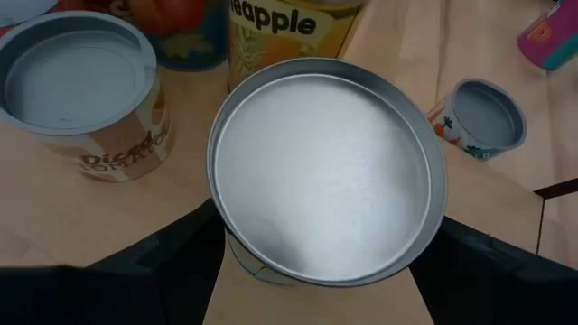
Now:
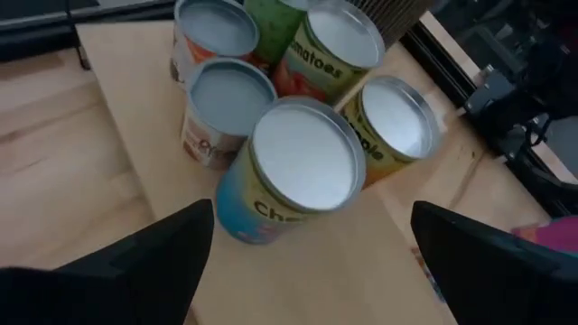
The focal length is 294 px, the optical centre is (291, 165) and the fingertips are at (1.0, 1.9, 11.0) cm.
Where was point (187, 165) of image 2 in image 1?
[99, 189]
